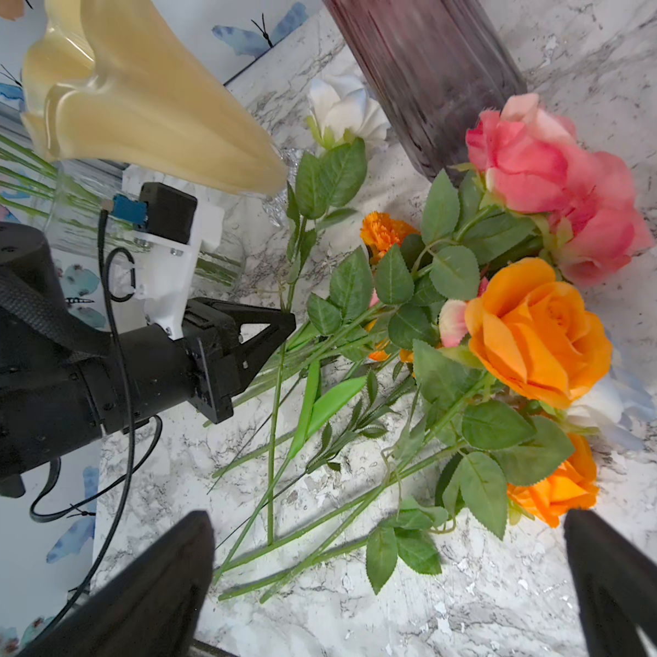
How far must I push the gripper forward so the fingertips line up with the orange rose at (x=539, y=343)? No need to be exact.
Approx. 9 cm
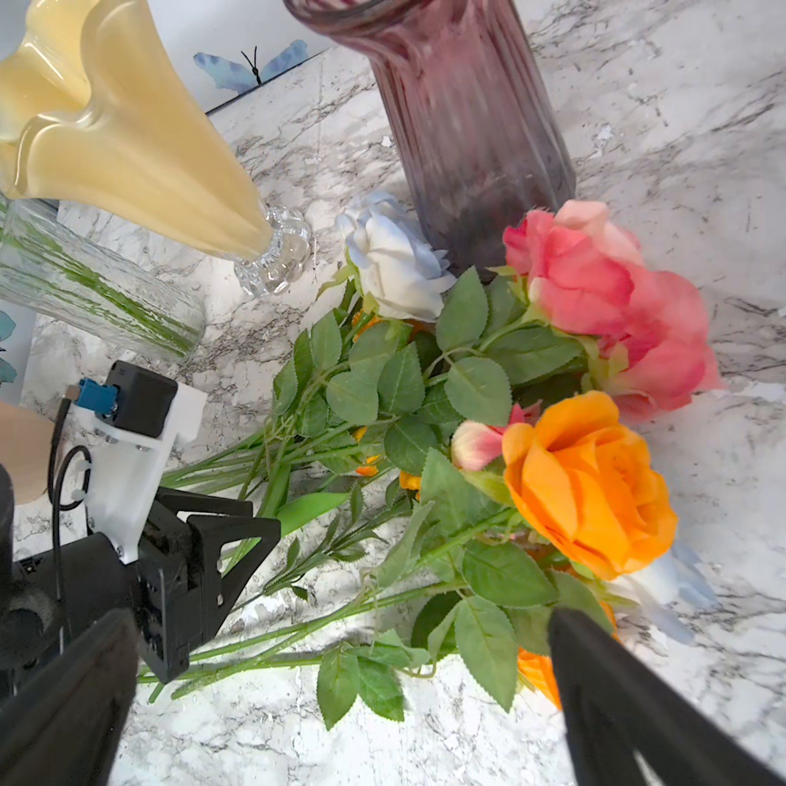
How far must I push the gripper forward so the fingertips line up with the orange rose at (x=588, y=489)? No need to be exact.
Approx. 8 cm
